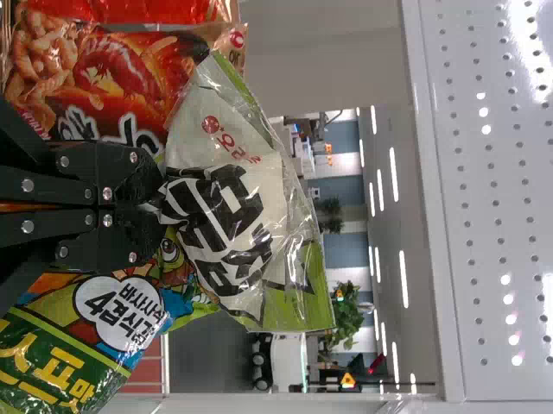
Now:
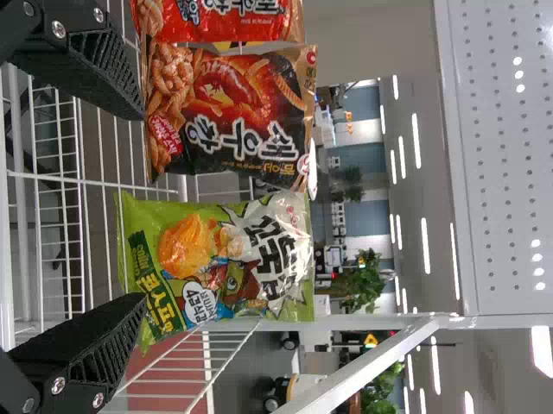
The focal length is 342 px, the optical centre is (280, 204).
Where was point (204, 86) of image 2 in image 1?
[86, 70]
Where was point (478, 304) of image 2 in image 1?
[464, 386]
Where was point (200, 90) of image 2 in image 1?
[81, 76]
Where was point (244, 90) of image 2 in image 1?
[139, 76]
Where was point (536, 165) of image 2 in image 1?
[535, 191]
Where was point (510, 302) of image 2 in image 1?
[509, 383]
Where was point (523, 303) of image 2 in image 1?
[527, 385]
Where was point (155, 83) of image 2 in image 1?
[16, 62]
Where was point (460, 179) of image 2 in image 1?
[436, 209]
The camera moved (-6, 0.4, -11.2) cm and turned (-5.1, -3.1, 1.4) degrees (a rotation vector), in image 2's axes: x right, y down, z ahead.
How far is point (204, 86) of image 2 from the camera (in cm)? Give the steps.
Same point in image 1: (86, 70)
Lens distortion: small
Without the rotation = (86, 70) rotated by (5.1, 3.1, -1.4) degrees = (99, 43)
Parallax in x = 99 - 204 = -105 px
Pixels from centre = 99 - 280 = -181 px
Depth = (focal length * move right - pixels from centre * move ahead) / parallax = (342 * (-6) - (-181) * (-11.2)) / (-105) = (-2052 - 2027.2) / (-105) = -4079.2 / (-105) = 38.8 cm
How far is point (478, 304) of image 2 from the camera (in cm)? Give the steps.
Same point in image 1: (464, 386)
Lens distortion: small
Without the rotation = (464, 386) rotated by (5.1, 3.1, -1.4) degrees = (484, 349)
Parallax in y = 349 - 304 = 45 px
Pixels from centre = 349 - 204 = 145 px
Depth = (focal length * move down - pixels from centre * move ahead) / parallax = (342 * 0.4 - 145 * (-11.2)) / 45 = (136.8 - (-1624)) / 45 = 1760.8 / 45 = 39.1 cm
